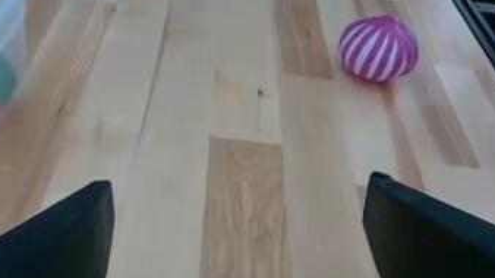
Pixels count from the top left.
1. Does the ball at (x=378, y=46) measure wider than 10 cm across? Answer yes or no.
no
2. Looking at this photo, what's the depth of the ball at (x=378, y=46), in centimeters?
about 33.8 cm
